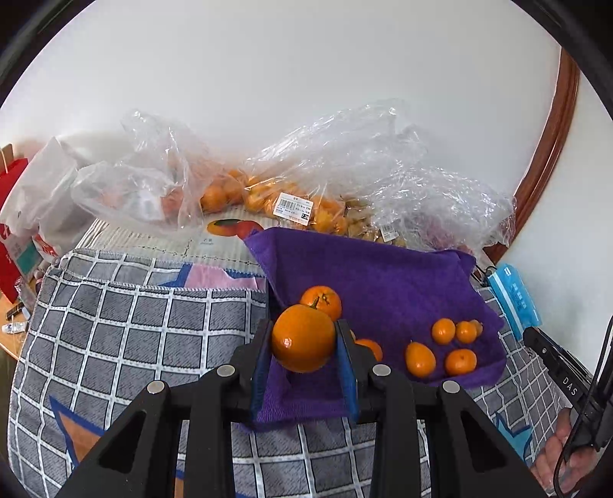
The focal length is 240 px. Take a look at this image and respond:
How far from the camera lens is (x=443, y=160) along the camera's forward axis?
40.0 cm

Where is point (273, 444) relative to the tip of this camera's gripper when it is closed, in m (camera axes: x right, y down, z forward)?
(-0.023, 0.108, 0.018)

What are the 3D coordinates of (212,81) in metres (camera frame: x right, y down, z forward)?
(-0.147, -0.299, 0.273)

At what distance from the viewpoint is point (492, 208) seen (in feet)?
0.783

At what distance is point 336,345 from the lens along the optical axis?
105 millimetres

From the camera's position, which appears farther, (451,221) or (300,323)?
(451,221)

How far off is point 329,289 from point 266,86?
0.328 m

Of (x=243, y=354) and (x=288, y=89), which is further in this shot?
(x=288, y=89)

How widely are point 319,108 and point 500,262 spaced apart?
68.8 cm

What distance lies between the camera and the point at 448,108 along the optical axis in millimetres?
318

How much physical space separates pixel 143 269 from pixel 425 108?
520mm

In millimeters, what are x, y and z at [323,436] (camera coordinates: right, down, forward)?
(18, 144, 161)

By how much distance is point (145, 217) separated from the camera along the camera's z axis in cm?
25.9

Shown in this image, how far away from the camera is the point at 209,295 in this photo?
0.232 metres

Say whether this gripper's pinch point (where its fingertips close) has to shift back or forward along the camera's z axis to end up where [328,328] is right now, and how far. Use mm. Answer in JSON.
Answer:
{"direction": "back", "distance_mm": 27}

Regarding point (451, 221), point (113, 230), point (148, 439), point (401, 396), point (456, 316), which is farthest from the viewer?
point (451, 221)

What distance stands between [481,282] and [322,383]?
41.0cm

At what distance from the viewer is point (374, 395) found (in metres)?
0.069

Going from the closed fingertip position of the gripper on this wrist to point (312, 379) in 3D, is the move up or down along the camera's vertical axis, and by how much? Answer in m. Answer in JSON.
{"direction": "down", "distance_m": 0.066}

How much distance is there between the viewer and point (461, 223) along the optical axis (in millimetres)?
328

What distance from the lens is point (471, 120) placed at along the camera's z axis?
32.9cm

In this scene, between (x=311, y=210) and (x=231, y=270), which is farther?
(x=311, y=210)

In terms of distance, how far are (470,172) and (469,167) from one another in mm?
13

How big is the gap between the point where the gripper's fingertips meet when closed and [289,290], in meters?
0.130

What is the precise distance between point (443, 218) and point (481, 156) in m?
0.265

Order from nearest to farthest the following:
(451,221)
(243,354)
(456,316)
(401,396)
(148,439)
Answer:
(148,439) < (401,396) < (243,354) < (456,316) < (451,221)

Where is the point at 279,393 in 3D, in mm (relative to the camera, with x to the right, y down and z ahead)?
(-17, 90, 148)
